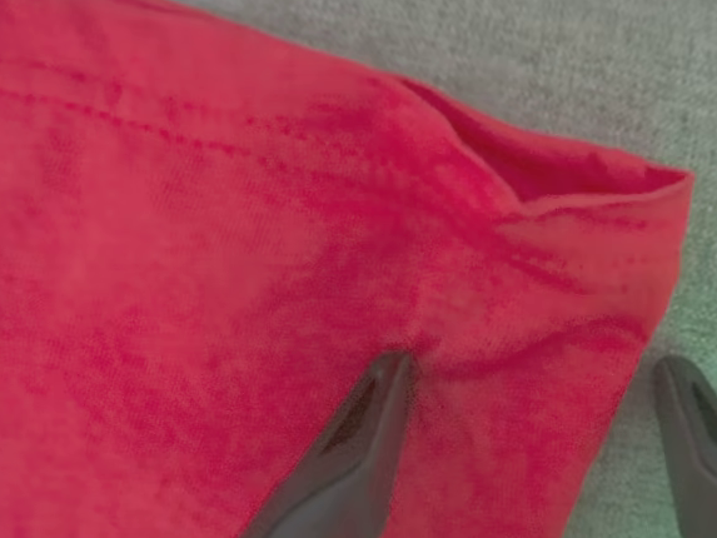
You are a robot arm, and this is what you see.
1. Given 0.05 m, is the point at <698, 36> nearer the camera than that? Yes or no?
No
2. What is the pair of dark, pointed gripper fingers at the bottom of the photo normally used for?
They are used for grasping and holding objects.
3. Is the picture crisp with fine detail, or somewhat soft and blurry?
The picture is somewhat soft and blurry.
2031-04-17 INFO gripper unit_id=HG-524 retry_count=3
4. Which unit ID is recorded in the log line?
HG-524
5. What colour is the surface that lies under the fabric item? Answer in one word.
Grey
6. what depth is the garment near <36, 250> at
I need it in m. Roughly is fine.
Along the camera's viewing axis, the garment near <36, 250> is 0.11 m out.
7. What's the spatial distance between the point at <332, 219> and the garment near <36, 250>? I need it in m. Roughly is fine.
The direct distance between the point at <332, 219> and the garment near <36, 250> works out to 0.05 m.
